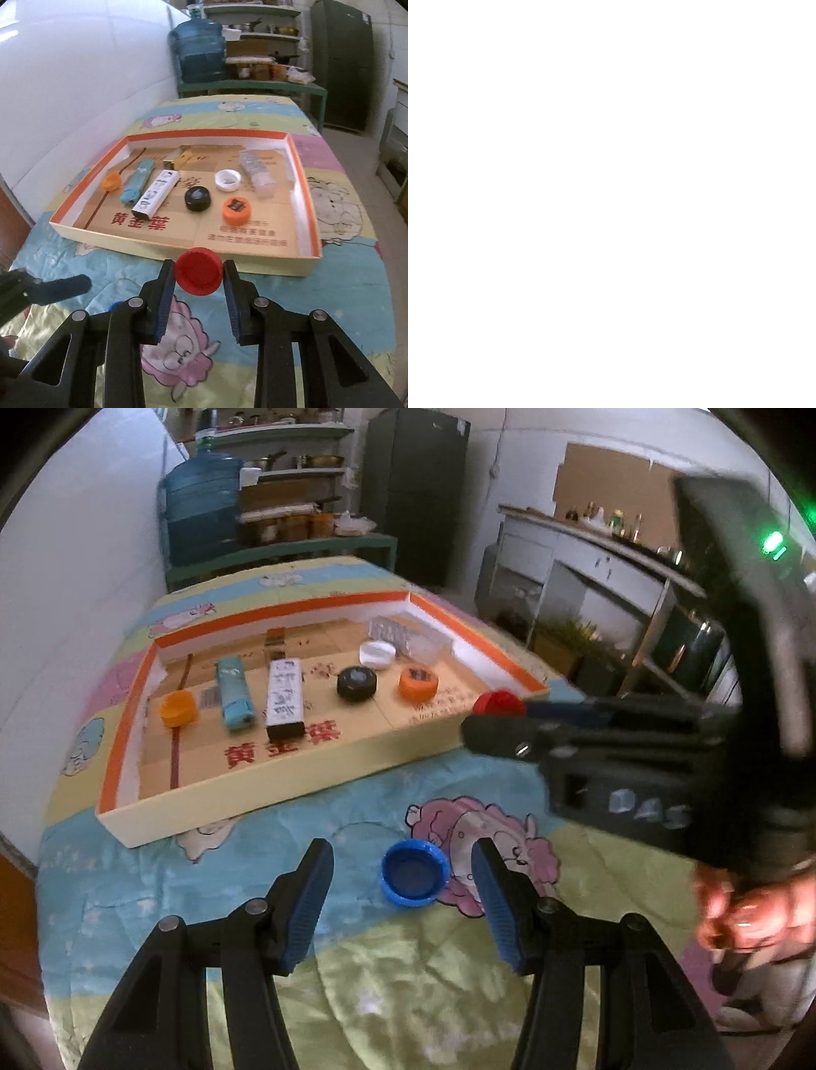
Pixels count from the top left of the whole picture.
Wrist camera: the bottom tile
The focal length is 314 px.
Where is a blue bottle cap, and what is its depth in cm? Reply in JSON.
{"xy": [414, 877], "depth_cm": 13.6}
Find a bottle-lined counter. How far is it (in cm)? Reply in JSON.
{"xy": [600, 539], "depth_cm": 73.3}
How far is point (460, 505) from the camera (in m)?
1.67
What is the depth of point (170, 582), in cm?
63.6
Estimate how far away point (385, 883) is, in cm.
12.5
